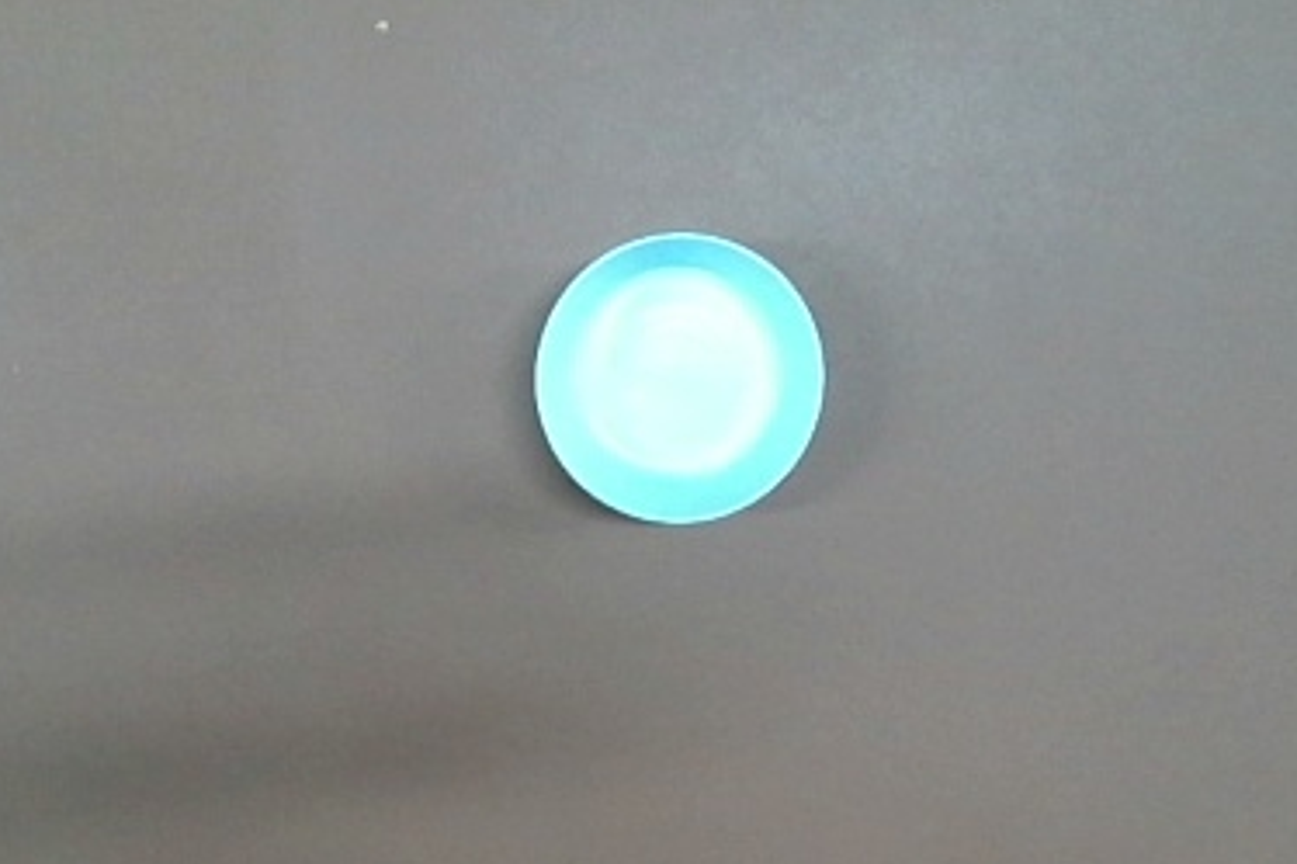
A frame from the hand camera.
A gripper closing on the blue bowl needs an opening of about 12 cm.
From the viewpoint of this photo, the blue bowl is 60 cm away.
